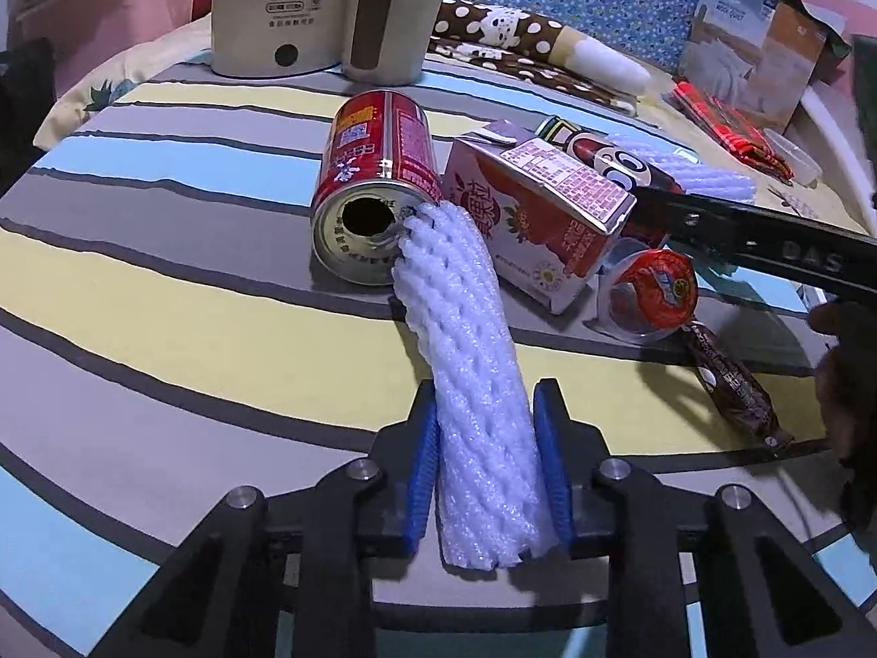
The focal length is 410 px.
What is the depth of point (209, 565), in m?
0.047
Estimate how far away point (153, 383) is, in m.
0.098
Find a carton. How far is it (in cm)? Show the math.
Location: (549, 219)
Edge pixels: (447, 161), (602, 259)
Size in pixels = √((602 − 447)² + (259 − 161)²) = 183 px
True size ≈ 7.1 cm
Distance = focal length × true size ÷ size in pixels = 410 × 7.1 ÷ 183 = 15.9 cm
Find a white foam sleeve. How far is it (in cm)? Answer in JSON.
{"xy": [493, 516], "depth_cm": 8.5}
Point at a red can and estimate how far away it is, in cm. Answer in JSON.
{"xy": [379, 162], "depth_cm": 13.0}
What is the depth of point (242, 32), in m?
0.245
